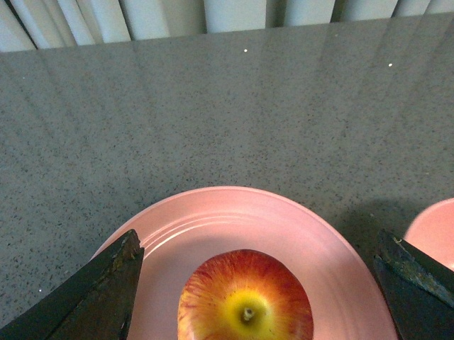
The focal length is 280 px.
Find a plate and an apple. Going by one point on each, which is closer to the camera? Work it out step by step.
Plate: pixel (197, 224), depth ~ 22.2 cm
Apple: pixel (242, 295), depth ~ 13.6 cm
Comparison: 13.6 < 22.2
Answer: apple
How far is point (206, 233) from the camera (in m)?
0.221
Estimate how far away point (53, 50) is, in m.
0.420
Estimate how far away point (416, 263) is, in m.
0.080
